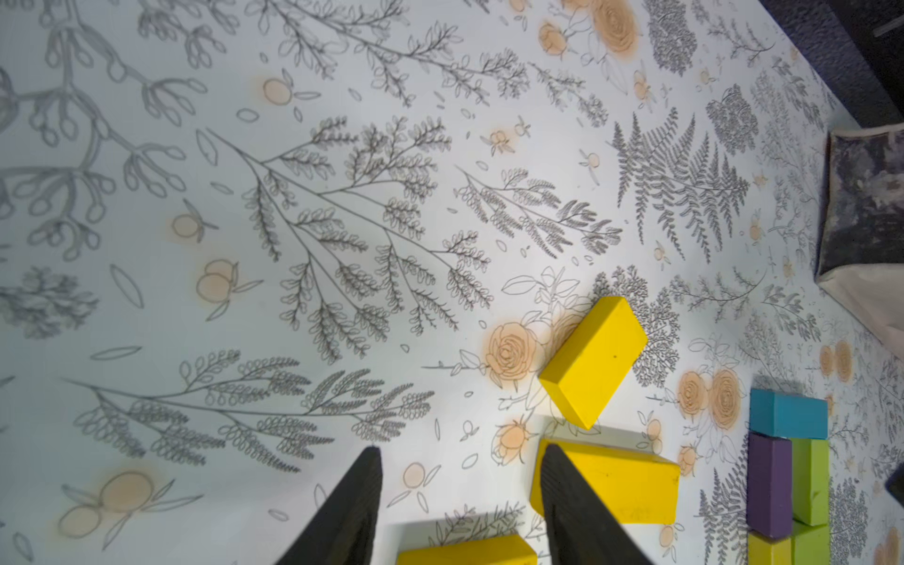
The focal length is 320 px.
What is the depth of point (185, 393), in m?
0.10
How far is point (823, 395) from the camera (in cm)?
29.6
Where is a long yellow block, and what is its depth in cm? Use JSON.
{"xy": [632, 479], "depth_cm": 16.4}
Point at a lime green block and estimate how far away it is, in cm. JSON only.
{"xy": [811, 450], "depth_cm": 25.0}
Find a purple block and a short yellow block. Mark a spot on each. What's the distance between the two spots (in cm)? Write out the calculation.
Purple block: at (770, 519), depth ~ 21.9 cm
Short yellow block: at (588, 367), depth ~ 15.5 cm
Offset across the image ~ 19.2 cm
Depth offset = 21.9 - 15.5 = 6.4 cm
Straight-line distance = sqrt(offset across the image**2 + depth offset**2) = sqrt(19.2**2 + 6.4**2) = 20.2 cm
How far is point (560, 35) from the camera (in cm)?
17.8
